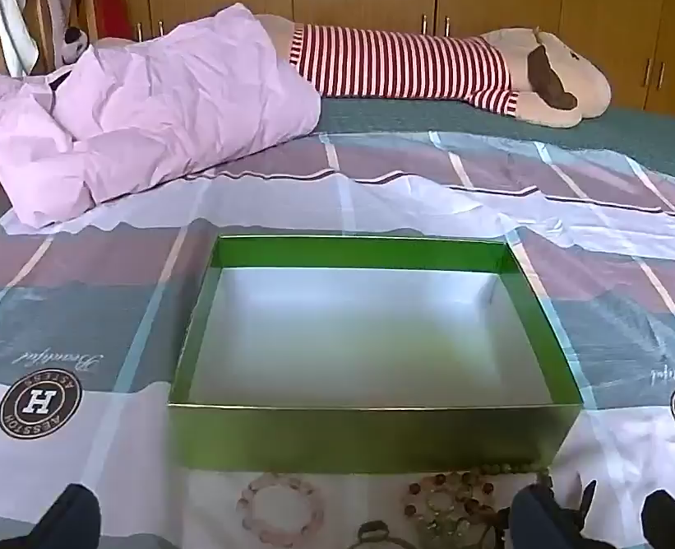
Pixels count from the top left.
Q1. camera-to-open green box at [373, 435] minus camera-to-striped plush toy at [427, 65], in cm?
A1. -80 centimeters

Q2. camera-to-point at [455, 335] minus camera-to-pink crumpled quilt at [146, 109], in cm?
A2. -23 centimeters

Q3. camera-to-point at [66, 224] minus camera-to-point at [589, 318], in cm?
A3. 13 centimeters

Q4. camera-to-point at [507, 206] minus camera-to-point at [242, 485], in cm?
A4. 37 centimeters

